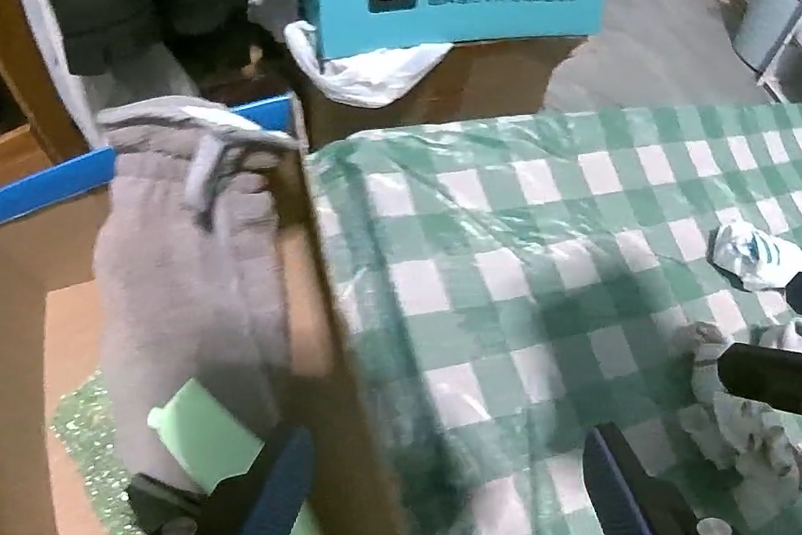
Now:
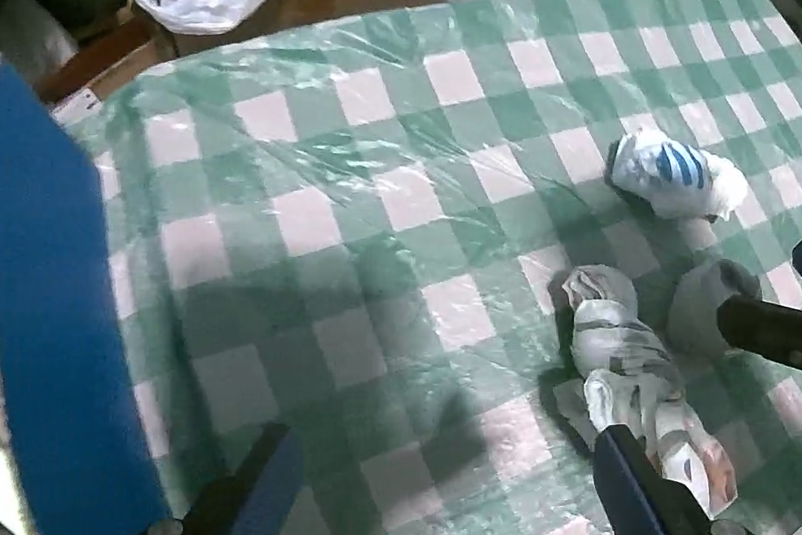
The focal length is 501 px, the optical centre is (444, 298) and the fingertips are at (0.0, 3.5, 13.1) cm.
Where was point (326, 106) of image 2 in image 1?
[510, 186]
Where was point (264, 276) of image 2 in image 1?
[475, 313]
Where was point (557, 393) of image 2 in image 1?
[682, 415]
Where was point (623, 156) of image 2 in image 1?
[722, 241]
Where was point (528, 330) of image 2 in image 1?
[660, 368]
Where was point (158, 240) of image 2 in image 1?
[387, 275]
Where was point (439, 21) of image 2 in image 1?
[589, 127]
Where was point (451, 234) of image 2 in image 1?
[606, 293]
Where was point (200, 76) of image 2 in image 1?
[408, 147]
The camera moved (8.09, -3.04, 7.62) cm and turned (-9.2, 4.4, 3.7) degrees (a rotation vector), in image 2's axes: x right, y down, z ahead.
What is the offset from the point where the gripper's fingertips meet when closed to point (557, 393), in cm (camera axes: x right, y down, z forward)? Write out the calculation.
Match in image 1: (682, 415)
Lens distortion: too large to triangulate
Estimated depth ~ 25.0 cm
Right of the camera ~ 5.8 cm
Down from the camera ~ 4.9 cm
Offset = (right, down, depth) - fingertips = (5.8, 4.9, 25.0) - (0.0, 3.5, 13.1) = (5.8, 1.4, 11.9) cm
Would closing now pinch that exact spot? no
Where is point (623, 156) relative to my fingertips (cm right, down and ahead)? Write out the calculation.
Match in image 1: (722, 241)
Lens distortion: too large to triangulate
Estimated depth ~ 28.1 cm
Right of the camera ~ 10.8 cm
Down from the camera ~ -8.6 cm
Offset = (right, down, depth) - fingertips = (10.8, -8.6, 28.1) - (0.0, 3.5, 13.1) = (10.8, -12.1, 15.0) cm
Would closing now pinch that exact spot? no
